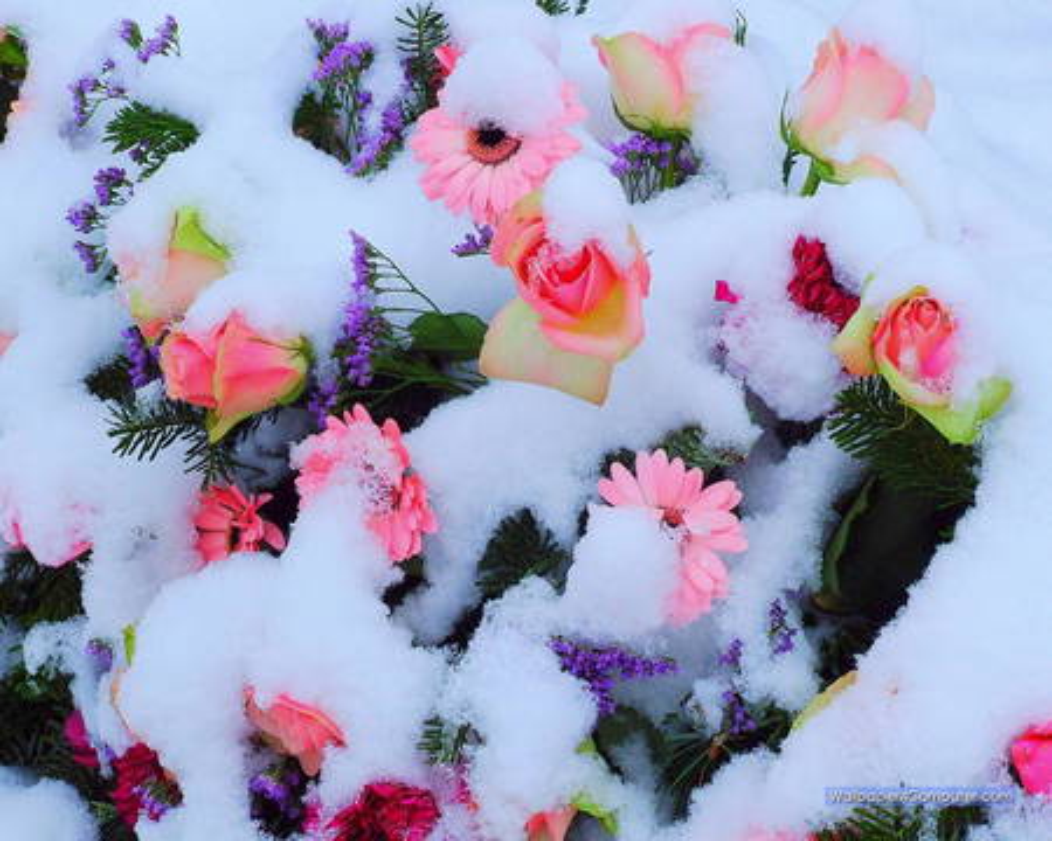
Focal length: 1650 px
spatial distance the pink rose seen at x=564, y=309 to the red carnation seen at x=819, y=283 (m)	0.14
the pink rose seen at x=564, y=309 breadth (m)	0.07
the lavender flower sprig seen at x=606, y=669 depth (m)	0.77
